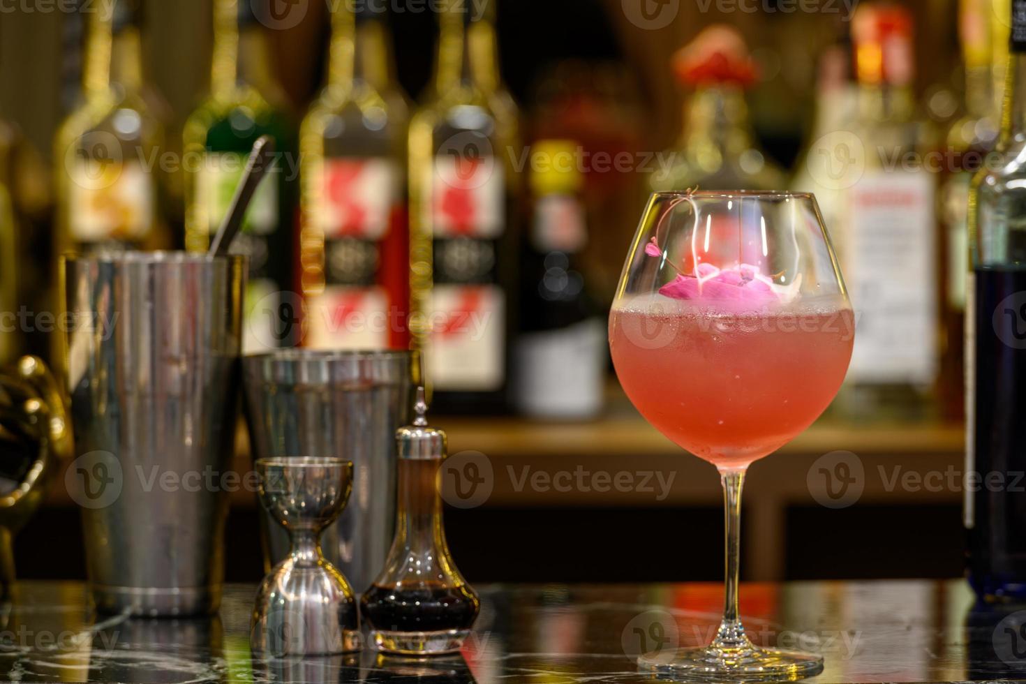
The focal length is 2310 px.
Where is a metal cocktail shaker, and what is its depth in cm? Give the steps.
Pixel: (153, 421)
Endpoints: (153, 612), (156, 253)
Span in pixels = sqrt((156 - 153)**2 + (612 - 253)**2) = 359 px
Real span ~ 17.3 cm
Depth = focal length * real span / span in pixels = 2310 * 17.3 / 359 = 111.3 cm
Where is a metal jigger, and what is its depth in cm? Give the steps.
Pixel: (305, 574)
Endpoints: (305, 458), (305, 655)
Span in pixels = 655 - 458 = 197 px
Real span ~ 8.8 cm
Depth = focal length * real span / span in pixels = 2310 * 8.8 / 197 = 103.2 cm
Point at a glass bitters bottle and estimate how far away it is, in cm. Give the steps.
Pixel: (419, 558)
Endpoints: (419, 655), (421, 388)
Span in pixels = sqrt((421 - 419)**2 + (655 - 388)**2) = 267 px
Real span ~ 11.9 cm
Depth = focal length * real span / span in pixels = 2310 * 11.9 / 267 = 103.0 cm
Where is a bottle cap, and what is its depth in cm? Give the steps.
Pixel: (715, 59)
Endpoints: (672, 61), (753, 59)
Span in pixels = sqrt((753 - 672)**2 + (61 - 59)**2) = 81 px
Real span ~ 6.5 cm
Depth = focal length * real span / span in pixels = 2310 * 6.5 / 81 = 185.4 cm
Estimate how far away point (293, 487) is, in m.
1.029
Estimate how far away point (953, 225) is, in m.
1.810
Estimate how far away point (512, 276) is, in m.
1.841
